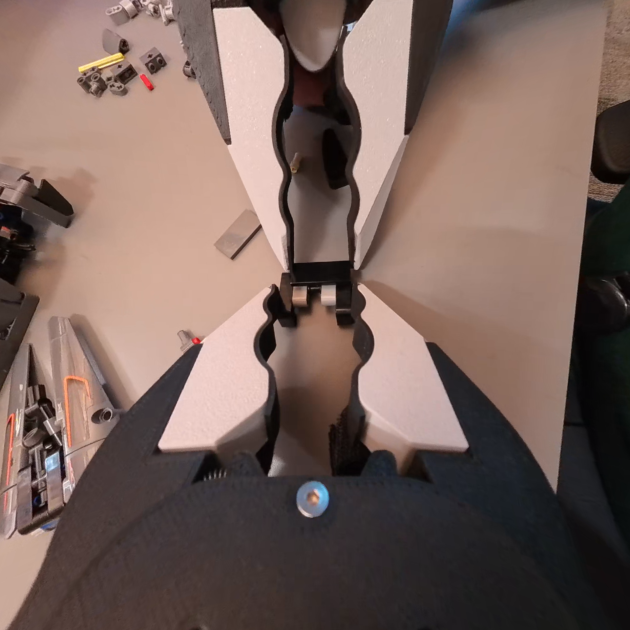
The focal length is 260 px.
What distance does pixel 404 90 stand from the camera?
10.2 centimetres

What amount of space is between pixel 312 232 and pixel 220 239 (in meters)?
0.06

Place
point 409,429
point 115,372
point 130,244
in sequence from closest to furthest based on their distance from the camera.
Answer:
point 409,429 < point 115,372 < point 130,244

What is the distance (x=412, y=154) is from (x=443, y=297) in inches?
3.80

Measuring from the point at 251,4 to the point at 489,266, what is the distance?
157 millimetres

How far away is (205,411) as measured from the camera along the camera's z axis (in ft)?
0.23

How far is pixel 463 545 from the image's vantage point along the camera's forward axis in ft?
0.14

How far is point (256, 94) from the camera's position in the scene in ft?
0.34

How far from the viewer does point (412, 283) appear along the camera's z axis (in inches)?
5.89

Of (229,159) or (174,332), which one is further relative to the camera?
(229,159)

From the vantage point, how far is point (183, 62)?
0.706 ft

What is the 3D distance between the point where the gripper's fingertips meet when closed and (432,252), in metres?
0.07

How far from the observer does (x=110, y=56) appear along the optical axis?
0.22 meters

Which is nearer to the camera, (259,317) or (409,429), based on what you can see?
(409,429)

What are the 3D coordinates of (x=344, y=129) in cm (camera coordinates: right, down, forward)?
(2.0, -12.6, 18.0)

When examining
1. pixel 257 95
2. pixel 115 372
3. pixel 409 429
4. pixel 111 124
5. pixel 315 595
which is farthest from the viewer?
pixel 111 124

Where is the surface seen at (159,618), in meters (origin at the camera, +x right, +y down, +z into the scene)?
(-0.022, 0.042, 0.037)

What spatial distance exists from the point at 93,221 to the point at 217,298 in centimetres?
11.6

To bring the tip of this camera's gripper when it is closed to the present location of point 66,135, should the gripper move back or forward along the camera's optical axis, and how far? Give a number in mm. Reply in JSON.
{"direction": "forward", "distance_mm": 61}

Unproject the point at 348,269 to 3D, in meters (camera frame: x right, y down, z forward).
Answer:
(0.018, -0.025, 0.145)

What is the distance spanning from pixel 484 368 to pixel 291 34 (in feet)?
0.58

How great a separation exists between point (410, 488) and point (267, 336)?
0.229ft

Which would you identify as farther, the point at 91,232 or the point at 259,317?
the point at 91,232

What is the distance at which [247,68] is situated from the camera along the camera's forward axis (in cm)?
10.0

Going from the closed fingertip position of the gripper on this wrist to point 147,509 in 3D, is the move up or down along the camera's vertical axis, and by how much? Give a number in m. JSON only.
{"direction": "down", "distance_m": 0.053}

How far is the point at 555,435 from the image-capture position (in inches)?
4.88

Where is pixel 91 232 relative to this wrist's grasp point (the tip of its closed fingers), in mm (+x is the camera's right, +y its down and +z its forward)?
(-158, -43, 35)
